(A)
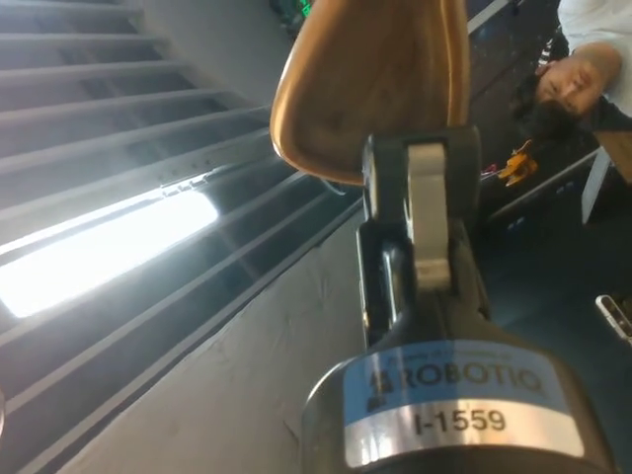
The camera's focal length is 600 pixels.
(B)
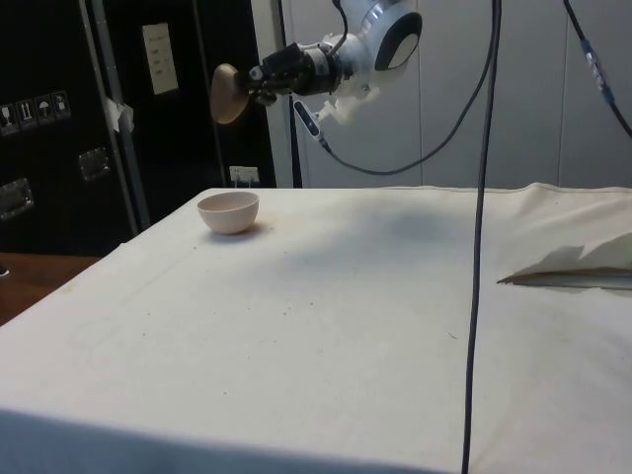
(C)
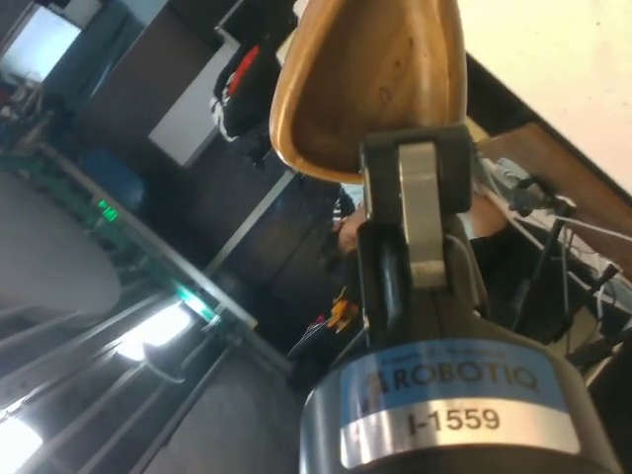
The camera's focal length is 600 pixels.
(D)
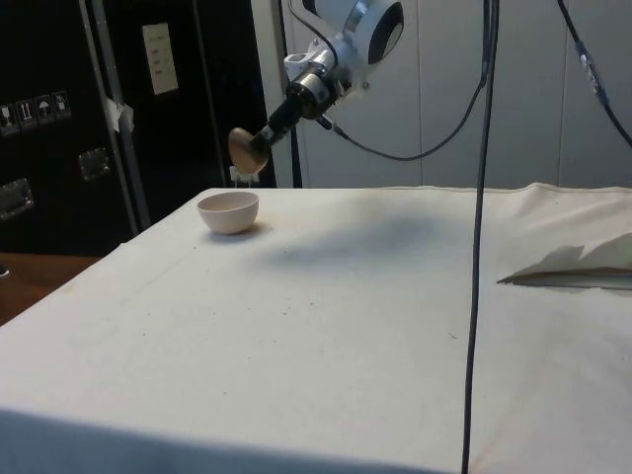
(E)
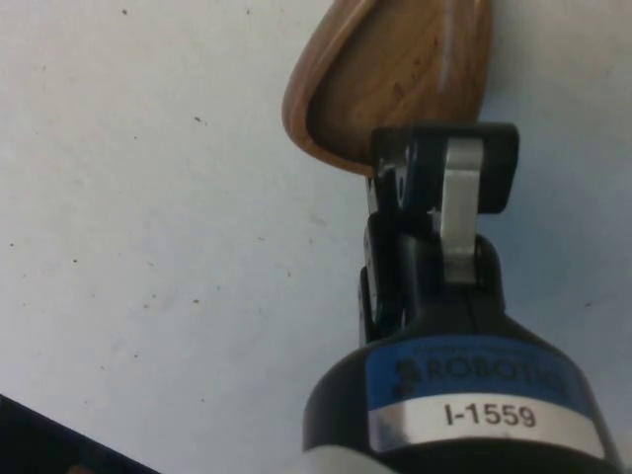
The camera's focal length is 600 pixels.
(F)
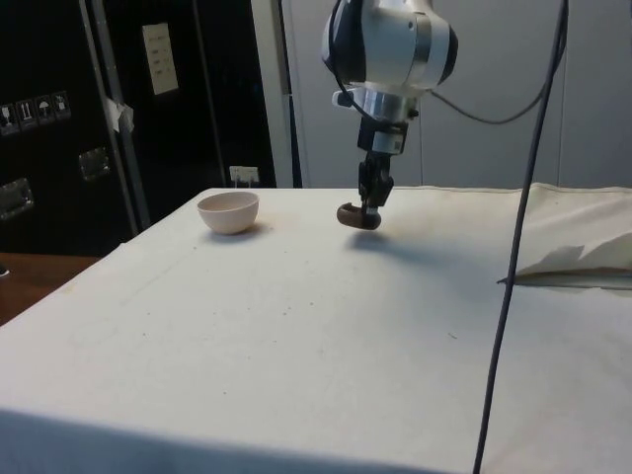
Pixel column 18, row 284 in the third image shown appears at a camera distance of 11.0 feet.
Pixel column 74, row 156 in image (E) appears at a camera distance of 1.2 feet.
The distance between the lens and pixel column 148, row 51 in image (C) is 16.1 feet.
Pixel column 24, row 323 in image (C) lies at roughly 10.9 feet from the camera.
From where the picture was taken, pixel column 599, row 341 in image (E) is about 1.2 feet away.
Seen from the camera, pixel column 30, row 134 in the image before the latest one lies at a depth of 1.2 feet.
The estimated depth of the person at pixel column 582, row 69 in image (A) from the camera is 5.4 feet.
